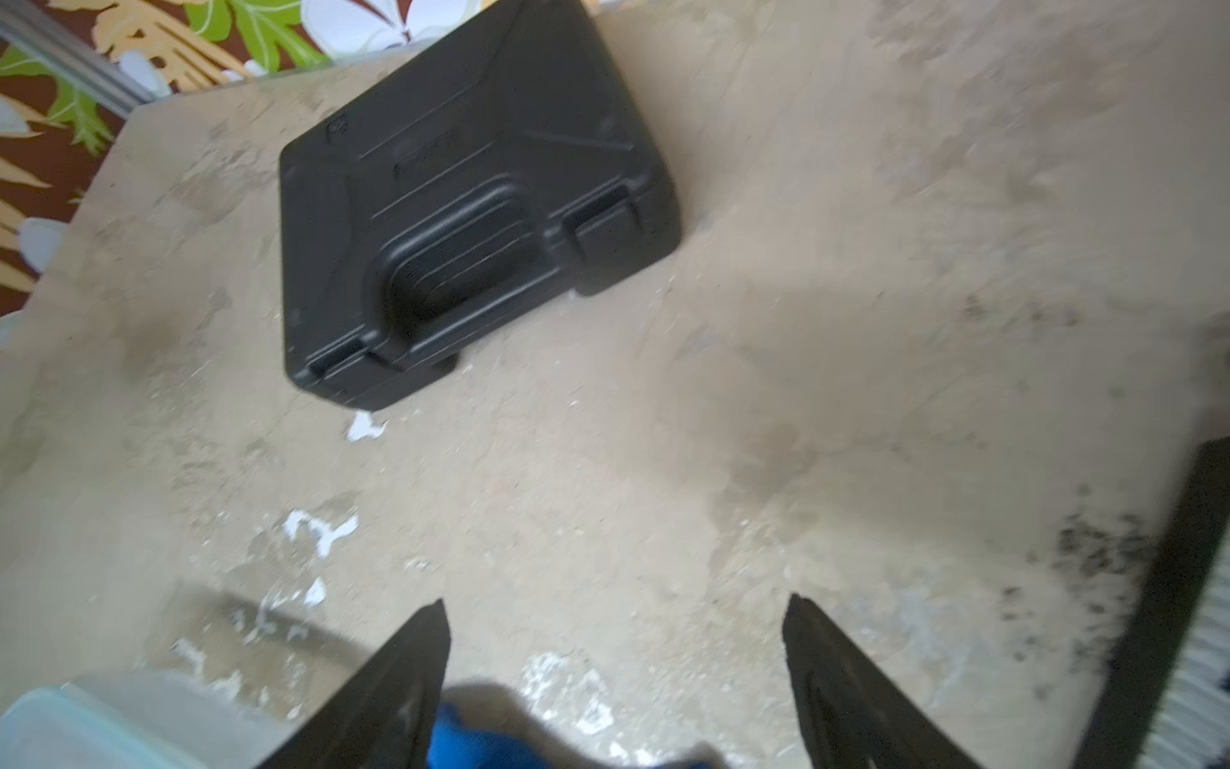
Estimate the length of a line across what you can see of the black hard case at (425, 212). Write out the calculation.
Actual size ≈ 22.3 cm
Edge pixels: (284, 289), (632, 101)
Size in the image = √((632 − 284)² + (289 − 101)²) = 396 px
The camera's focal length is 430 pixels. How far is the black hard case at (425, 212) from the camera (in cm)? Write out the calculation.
Distance from the camera = focal length × actual size / size in the image = 430 × 22.3 / 396 = 24.2 cm
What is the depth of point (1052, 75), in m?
0.222
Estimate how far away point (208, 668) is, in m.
0.276
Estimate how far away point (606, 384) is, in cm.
24.8
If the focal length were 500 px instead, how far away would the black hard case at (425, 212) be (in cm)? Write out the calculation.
Distance from the camera = focal length × actual size / size in the image = 500 × 22.3 / 396 = 28.2 cm
